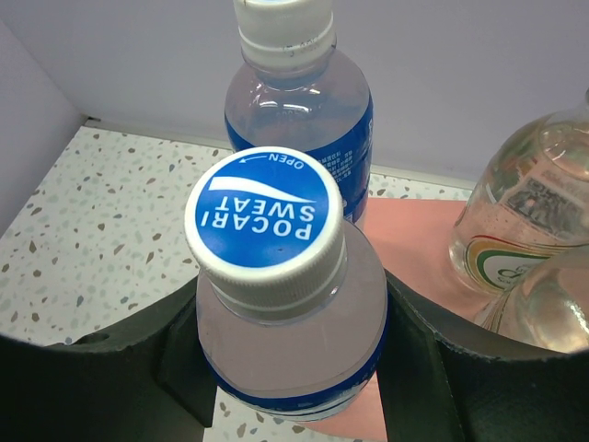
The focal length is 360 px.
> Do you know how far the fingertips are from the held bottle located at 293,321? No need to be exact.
6 centimeters
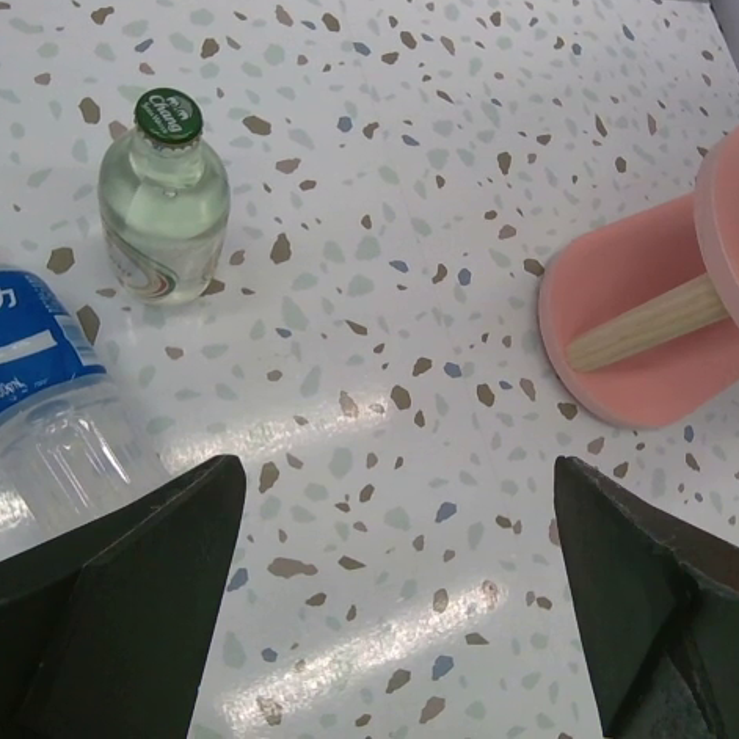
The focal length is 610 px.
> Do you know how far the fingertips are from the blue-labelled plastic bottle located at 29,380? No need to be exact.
25 centimeters
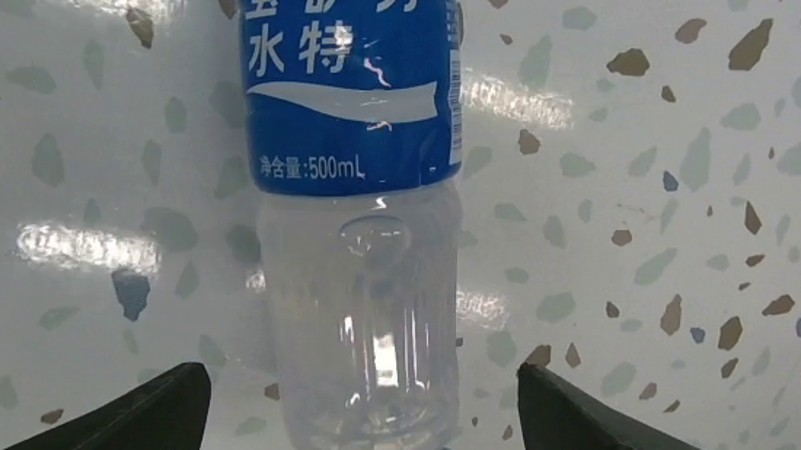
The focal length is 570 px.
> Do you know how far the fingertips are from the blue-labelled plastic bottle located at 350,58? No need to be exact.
8 centimeters
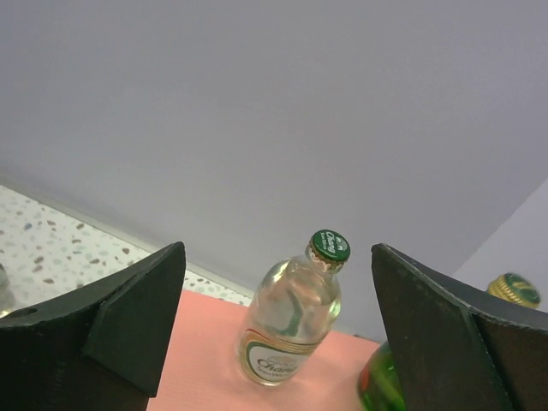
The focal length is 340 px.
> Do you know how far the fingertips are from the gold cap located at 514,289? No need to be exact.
17 centimeters
